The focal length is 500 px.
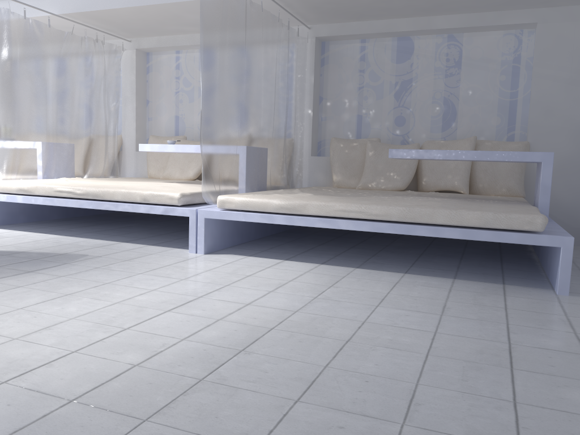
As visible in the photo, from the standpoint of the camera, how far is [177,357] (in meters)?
1.59

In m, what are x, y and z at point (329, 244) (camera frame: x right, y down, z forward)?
(0.31, 0.21, 3.95)

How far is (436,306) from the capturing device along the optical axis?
228 centimetres

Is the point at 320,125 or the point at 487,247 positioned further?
the point at 320,125

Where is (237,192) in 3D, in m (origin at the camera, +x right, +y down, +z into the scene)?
(-0.40, -0.19, 3.87)

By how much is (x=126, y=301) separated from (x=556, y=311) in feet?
6.29

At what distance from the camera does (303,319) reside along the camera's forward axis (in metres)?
2.02

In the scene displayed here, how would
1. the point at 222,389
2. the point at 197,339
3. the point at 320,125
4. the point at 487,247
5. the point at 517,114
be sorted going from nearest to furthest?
the point at 222,389 → the point at 197,339 → the point at 487,247 → the point at 517,114 → the point at 320,125

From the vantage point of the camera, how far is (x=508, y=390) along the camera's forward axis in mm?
1430

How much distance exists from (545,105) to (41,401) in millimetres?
4379

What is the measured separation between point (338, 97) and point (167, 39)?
2.08 meters

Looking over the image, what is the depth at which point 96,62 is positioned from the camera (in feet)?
17.6

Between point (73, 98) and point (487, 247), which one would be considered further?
point (73, 98)

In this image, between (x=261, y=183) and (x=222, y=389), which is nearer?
(x=222, y=389)

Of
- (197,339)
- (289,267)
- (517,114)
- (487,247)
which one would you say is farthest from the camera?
(517,114)

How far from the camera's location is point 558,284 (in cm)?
256

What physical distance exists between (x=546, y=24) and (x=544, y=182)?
1790mm

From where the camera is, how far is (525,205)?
3298 millimetres

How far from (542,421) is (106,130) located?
5.25m

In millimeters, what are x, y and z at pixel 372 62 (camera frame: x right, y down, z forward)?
(829, -1553, 5016)

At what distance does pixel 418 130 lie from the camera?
491 centimetres

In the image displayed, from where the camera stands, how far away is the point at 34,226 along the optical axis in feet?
14.4

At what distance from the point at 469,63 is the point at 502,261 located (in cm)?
216
